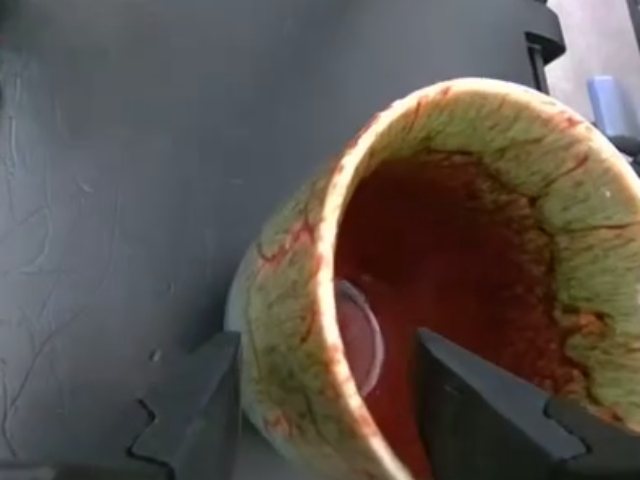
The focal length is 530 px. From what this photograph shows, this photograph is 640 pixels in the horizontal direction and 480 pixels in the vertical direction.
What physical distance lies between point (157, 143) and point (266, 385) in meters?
0.127

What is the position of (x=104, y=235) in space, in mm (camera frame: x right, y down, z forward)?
(-80, -1, 189)

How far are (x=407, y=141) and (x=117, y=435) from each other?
3.88 inches

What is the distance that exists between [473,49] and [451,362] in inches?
10.62

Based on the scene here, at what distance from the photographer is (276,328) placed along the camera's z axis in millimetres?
110

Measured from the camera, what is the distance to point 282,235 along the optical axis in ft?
0.387

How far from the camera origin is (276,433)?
0.422 feet

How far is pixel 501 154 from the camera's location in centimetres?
14.6

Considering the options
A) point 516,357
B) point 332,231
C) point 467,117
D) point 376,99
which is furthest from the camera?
point 376,99

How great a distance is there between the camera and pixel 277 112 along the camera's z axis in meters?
0.242

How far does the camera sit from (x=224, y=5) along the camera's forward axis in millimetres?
245

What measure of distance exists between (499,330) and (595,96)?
0.800m

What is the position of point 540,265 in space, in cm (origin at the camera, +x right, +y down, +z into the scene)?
(6.5, 0.8, 16.2)

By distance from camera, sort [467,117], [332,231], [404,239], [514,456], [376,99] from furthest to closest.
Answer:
1. [376,99]
2. [404,239]
3. [467,117]
4. [332,231]
5. [514,456]

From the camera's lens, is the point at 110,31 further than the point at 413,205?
Yes

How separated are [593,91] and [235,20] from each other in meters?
0.761

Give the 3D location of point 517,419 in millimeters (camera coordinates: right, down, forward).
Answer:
(25, 23, 69)

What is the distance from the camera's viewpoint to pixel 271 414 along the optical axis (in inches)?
4.92

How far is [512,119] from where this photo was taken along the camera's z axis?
13.5 centimetres

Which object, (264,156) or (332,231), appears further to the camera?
(264,156)

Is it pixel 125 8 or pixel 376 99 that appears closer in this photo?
pixel 125 8

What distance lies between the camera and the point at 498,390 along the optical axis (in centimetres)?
7.8

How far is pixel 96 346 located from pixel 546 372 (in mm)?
146
